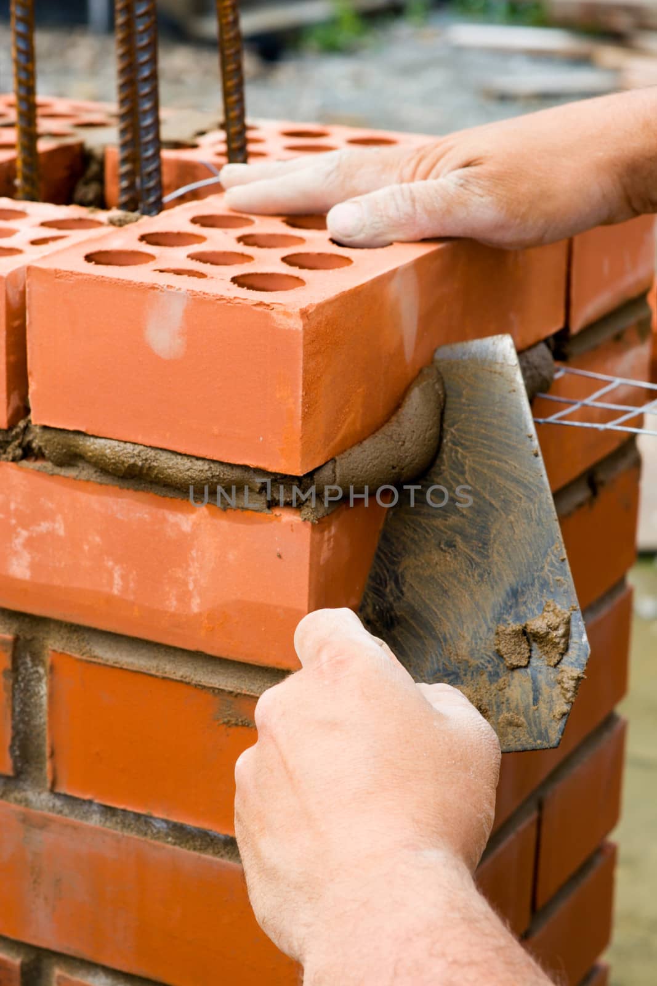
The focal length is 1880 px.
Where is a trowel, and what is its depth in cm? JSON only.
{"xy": [484, 560], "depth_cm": 78.1}
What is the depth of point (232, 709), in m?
0.80
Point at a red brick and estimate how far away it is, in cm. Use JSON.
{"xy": [260, 330], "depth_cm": 72.0}
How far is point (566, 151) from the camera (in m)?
0.88
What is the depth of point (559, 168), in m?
0.87
